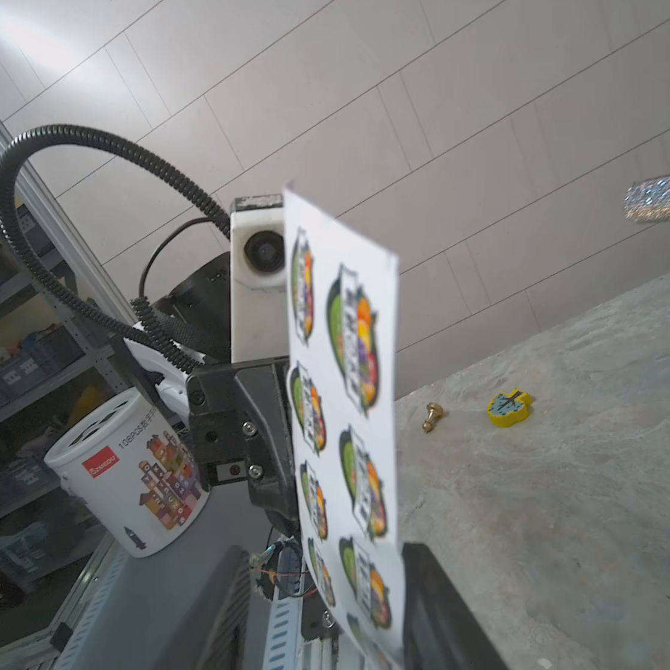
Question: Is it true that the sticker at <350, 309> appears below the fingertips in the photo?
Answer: No.

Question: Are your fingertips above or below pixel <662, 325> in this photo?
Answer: The fingertips appear below pixel <662, 325> in the photo.

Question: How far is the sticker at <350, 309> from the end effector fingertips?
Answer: My estimate: 5.9 cm.

